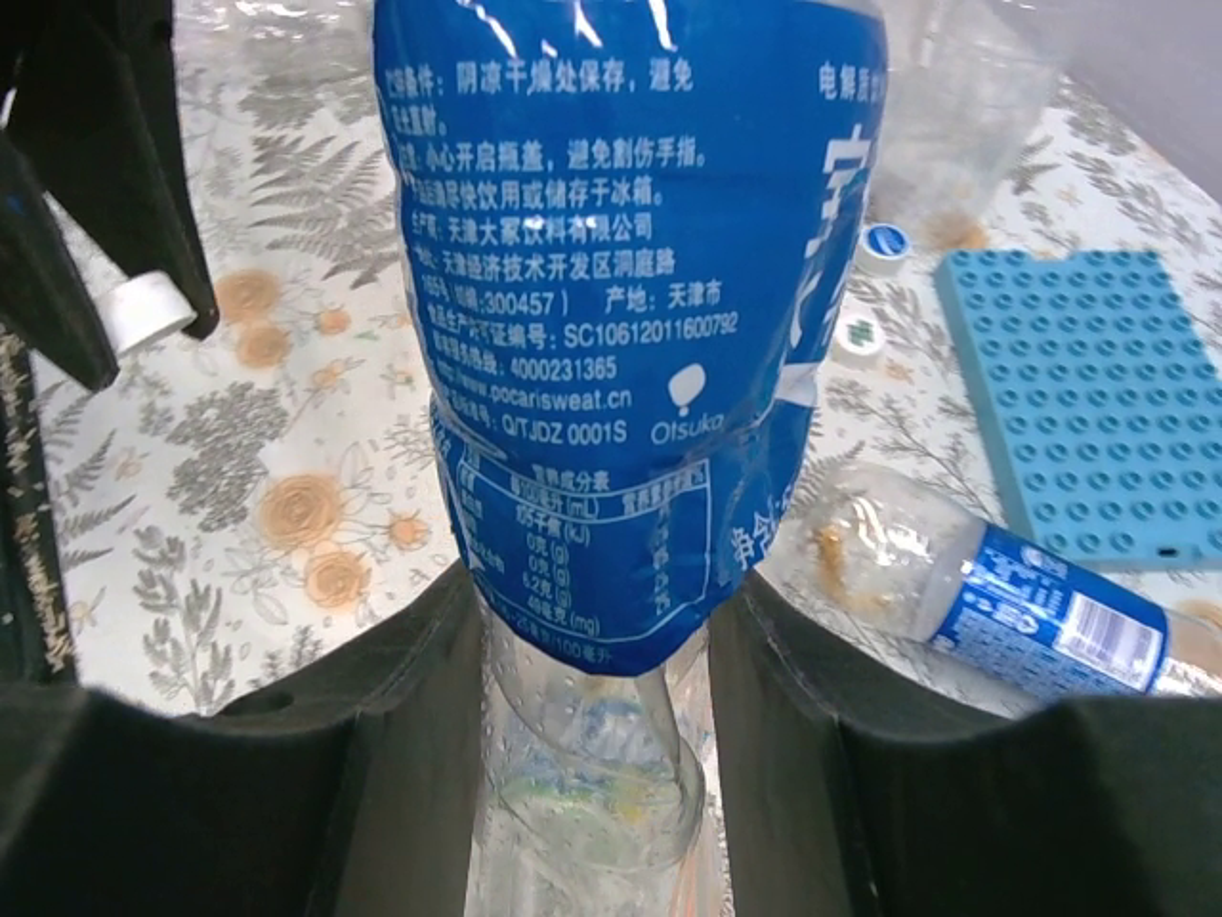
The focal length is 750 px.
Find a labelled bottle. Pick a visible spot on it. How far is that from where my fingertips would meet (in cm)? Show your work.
Where the fingertips would meet: pixel (604, 563), depth ≈ 14.9 cm
Labelled bottle: pixel (913, 564), depth ≈ 30.8 cm
Ahead = object depth − fingertip depth = 30.8 − 14.9 = 15.9 cm
Right of the fingertips ≈ 12.6 cm
Down from the fingertips ≈ 2.1 cm
Distance = √(ahead² + right² + down²) = √(15.9² + 12.6² + 2.1²) = 20.4 cm
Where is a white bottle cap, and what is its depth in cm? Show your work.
Pixel: (884, 247)
Edges: (883, 224), (883, 276)
Size in the image = 276 − 224 = 52 px
Real size ≈ 3.1 cm
Depth = focal length × real size ÷ size in the image = 750 × 3.1 ÷ 52 = 44.7 cm
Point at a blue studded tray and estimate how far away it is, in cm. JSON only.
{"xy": [1089, 371], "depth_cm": 39.2}
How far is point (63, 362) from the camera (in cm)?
19.6
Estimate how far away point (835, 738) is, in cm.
6.2
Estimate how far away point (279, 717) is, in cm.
6.7
